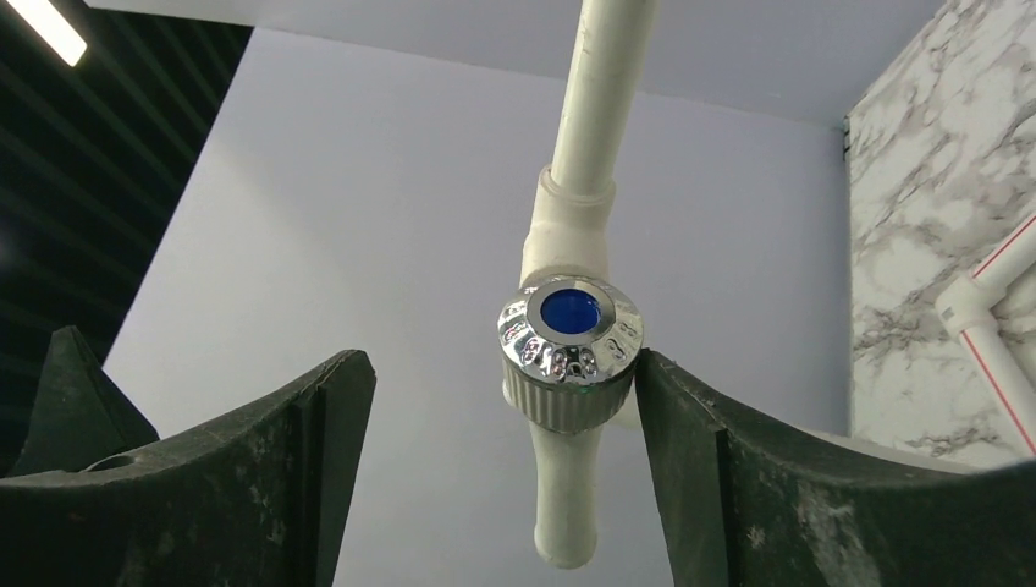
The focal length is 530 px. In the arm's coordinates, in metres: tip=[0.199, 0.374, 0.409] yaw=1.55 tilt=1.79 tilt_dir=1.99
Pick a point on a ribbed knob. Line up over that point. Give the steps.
Ribbed knob: at (569, 324)
Where the gripper would land: right of the picture
Error right in the picture ≈ 0.011 m, after correcting for the viewing angle (in raw pixels, the point is left of the landing spot)
Error up in the picture ≈ -0.019 m
Picture right, in the arm's axes = (cos(yaw), sin(yaw)) = (cos(1.55), sin(1.55)) = (0.021, 1.000)
Picture up, in the arm's axes = (-sin(yaw), cos(yaw)) = (-1.000, 0.021)
Move = error right × picture right + error up × picture up = 0.011 × (0.021, 1.000) + (-0.019) × (-1.000, 0.021) = (0.019, 0.011) m
New position = tip + move = (0.199, 0.374) + (0.019, 0.011) = (0.218, 0.385) m
Length of the move = √(0.019² + 0.011²) = 0.022 m
Lined up to begin with (within 0.02 m)? 0.022 ≥ 0.02, so no
